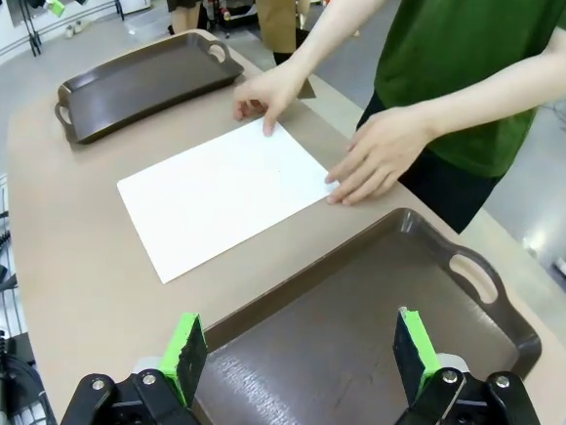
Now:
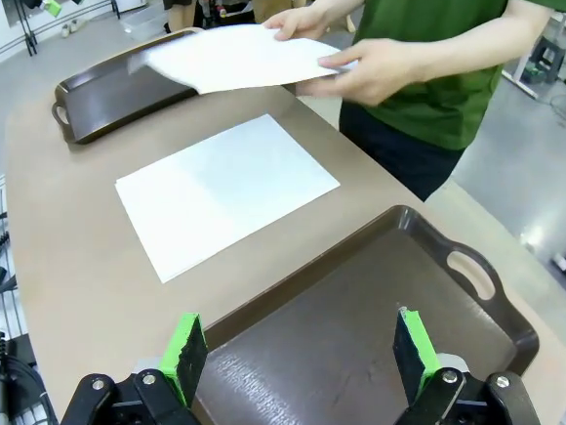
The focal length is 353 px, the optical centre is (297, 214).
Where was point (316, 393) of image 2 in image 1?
[317, 395]
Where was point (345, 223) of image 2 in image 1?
[348, 225]
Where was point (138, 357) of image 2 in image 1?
[138, 357]
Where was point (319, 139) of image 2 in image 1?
[322, 141]
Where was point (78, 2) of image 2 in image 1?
[82, 3]
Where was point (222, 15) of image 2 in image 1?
[226, 17]
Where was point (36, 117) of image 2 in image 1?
[39, 117]
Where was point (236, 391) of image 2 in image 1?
[236, 392]
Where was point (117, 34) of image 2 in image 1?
[121, 36]
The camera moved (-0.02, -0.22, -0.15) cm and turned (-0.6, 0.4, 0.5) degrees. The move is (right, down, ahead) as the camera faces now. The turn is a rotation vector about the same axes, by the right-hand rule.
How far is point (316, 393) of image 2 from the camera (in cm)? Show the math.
Same point in image 1: (317, 395)
Lens distortion: too large to triangulate
Estimated depth ≈ 35.2 cm
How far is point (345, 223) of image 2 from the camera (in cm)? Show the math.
Same point in image 1: (348, 225)
Lens distortion: small
Without the rotation = (348, 225) rotated by (0.6, -0.4, -0.5) degrees = (346, 221)
Disparity in y = 221 - 223 = -2 px, too small to triangulate
Estimated depth ≈ 49.8 cm
